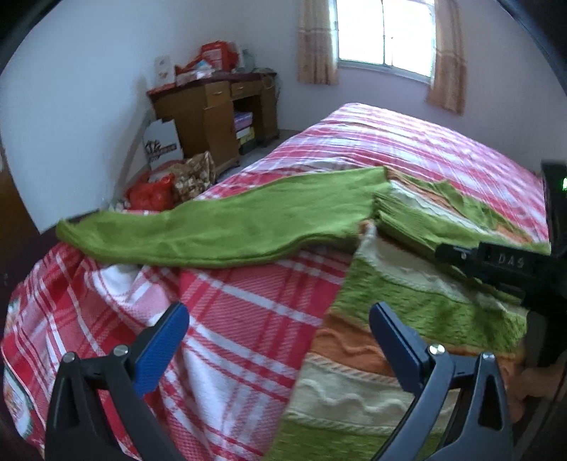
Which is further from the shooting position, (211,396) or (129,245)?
(129,245)

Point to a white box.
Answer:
(163,141)

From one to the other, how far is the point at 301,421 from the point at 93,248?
0.26 metres

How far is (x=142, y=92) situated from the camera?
113.3 centimetres

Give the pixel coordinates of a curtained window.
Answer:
[386, 32]

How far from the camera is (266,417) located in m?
0.10

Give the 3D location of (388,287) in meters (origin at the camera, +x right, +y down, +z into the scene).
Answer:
(0.089, 0.037, 0.154)

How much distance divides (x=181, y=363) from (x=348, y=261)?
156 mm

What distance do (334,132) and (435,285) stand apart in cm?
47.2

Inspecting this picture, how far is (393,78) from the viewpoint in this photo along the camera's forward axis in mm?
1374

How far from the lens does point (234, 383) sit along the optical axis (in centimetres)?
12.1

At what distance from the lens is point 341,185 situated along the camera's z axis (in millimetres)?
260

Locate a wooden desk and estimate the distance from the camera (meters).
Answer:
[212, 117], 1.270 meters

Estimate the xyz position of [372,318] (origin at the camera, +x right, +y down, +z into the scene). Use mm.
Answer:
(50, 40, 100)

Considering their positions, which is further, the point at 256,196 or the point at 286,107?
the point at 286,107

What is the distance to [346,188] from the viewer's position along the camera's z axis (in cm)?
25.5

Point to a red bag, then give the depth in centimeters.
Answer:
[152, 193], 123.7 centimeters

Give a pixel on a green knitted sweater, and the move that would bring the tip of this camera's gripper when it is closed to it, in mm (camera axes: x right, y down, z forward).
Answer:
(425, 312), offset (119, 22, 7)

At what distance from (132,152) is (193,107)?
58.6 centimetres

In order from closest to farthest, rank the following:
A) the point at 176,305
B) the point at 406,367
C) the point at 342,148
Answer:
1. the point at 406,367
2. the point at 176,305
3. the point at 342,148

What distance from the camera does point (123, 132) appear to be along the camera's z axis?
1145 mm

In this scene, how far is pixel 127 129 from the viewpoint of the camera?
3.822ft
